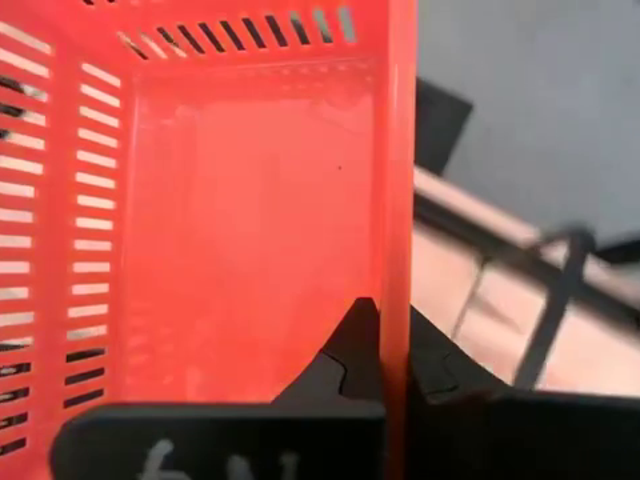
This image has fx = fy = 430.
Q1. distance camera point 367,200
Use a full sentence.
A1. The depth of point 367,200 is 0.157 m.

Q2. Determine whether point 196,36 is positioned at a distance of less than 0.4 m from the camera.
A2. Yes

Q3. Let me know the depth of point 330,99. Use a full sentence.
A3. Point 330,99 has a depth from the camera of 0.164 m.

